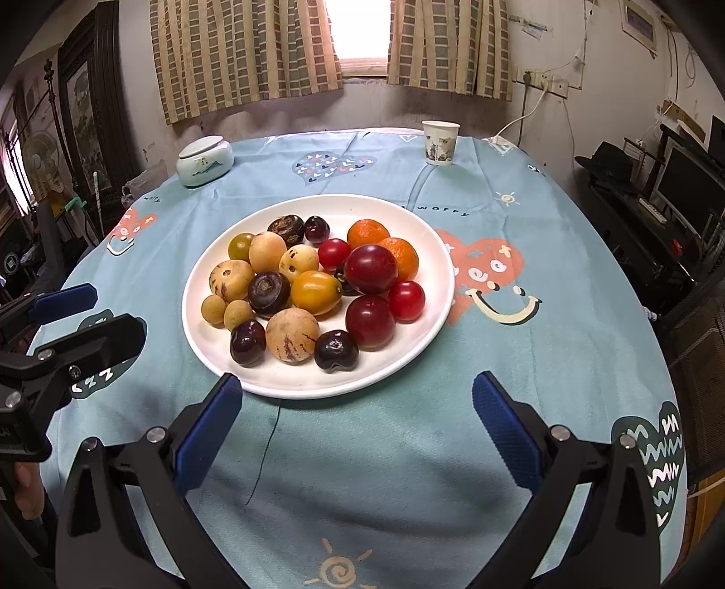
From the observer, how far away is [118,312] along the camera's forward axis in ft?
0.856

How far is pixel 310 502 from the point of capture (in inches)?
5.63

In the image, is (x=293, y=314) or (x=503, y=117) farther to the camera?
(x=503, y=117)

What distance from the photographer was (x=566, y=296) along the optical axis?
0.235 metres

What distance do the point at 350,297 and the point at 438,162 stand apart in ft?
1.207

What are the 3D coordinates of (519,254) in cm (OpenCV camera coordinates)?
(18.9, -4.9, 28.6)

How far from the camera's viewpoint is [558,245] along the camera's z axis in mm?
284

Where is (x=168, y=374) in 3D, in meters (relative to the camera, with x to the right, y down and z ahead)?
(-0.176, 0.072, 0.207)

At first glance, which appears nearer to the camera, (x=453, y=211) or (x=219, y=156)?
(x=453, y=211)

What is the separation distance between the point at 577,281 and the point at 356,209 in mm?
278

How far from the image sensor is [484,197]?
0.375m

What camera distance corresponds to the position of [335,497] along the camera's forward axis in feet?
0.477

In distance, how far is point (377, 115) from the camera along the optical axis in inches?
38.39

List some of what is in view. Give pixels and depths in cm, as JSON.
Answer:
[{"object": "patterned paper cup", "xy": [441, 142], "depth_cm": 43.9}, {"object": "small mixed fruits", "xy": [313, 281], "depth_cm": 22.3}]

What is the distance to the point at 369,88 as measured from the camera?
2.927 feet

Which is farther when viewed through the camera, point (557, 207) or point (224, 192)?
point (224, 192)

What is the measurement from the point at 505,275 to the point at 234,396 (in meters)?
0.273

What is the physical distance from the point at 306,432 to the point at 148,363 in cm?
17.9
